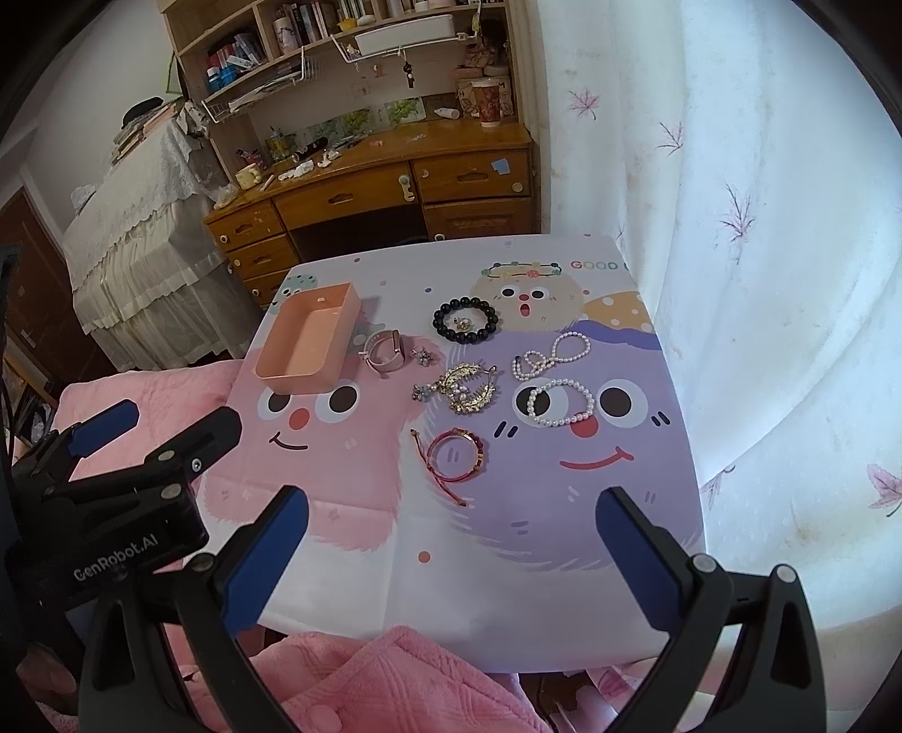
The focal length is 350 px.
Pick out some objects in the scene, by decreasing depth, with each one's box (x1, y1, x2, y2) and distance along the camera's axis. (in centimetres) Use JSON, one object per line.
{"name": "wooden desk", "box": [206, 120, 538, 307], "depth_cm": 86.8}
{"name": "red paper cup", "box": [471, 77, 502, 127], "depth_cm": 79.1}
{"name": "orange plastic tray", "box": [255, 283, 361, 395], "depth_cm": 51.0}
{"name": "black bead bracelet", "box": [432, 297, 498, 345], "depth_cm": 46.0}
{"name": "pink watch", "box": [359, 330, 406, 378], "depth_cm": 45.3}
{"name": "white pearl bracelet", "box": [512, 332, 591, 382], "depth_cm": 42.2}

